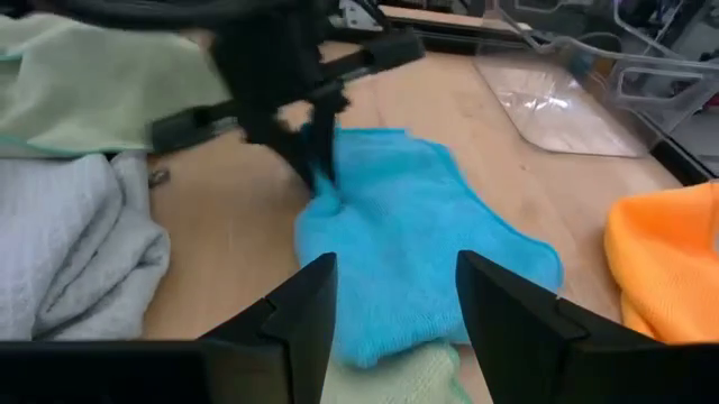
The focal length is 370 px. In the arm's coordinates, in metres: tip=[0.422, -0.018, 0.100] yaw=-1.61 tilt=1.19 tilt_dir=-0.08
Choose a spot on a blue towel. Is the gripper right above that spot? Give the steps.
Blue towel: pixel (388, 241)
Where the gripper would land: (360, 391)
Gap right in the image ≈ 0.016 m
Gap up in the image ≈ 0.092 m
Image right, in the arm's axes = (cos(yaw), sin(yaw)) = (cos(-1.61), sin(-1.61)) = (-0.039, -0.999)
Image up, in the arm's axes = (-sin(yaw), cos(yaw)) = (0.999, -0.039)
Move = gap right * image right + gap up * image up = 0.016 * (-0.039, -0.999) + 0.092 * (0.999, -0.039) = (0.091, -0.020) m
Target = tip + move = (0.422, -0.018) + (0.091, -0.020) = (0.513, -0.038) m
Length of the move = sqrt(0.091^2 + (-0.020)^2) = 0.093 m
Lined up (within 0.02 m)? 0.093 >= 0.02, so no
